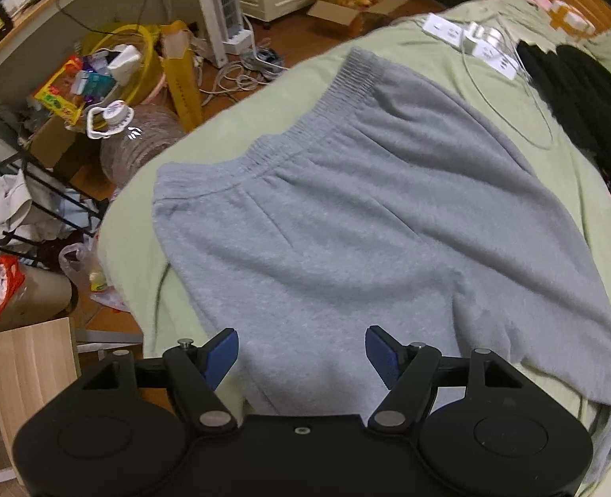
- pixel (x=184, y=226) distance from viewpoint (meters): 0.292
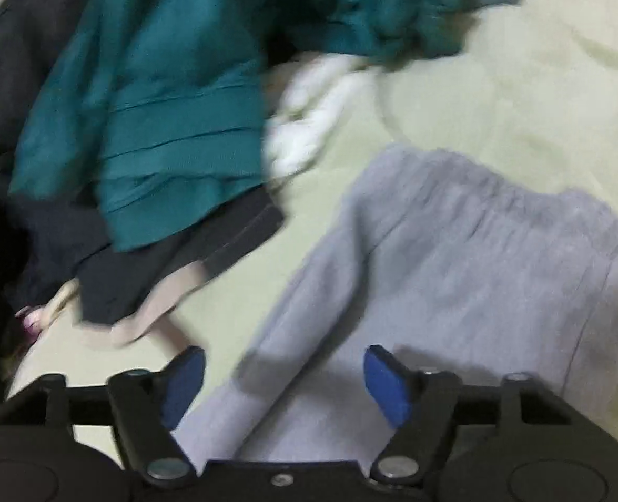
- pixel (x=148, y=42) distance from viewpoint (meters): 0.257
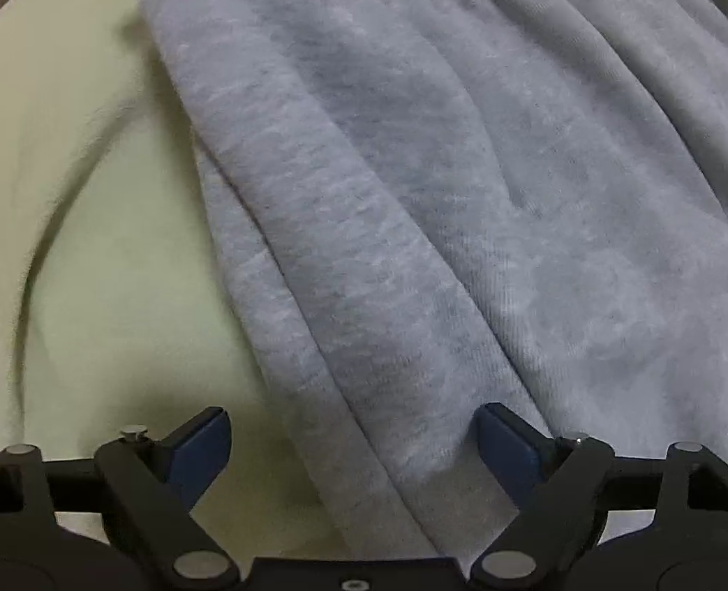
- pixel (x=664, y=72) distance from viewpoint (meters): 0.193
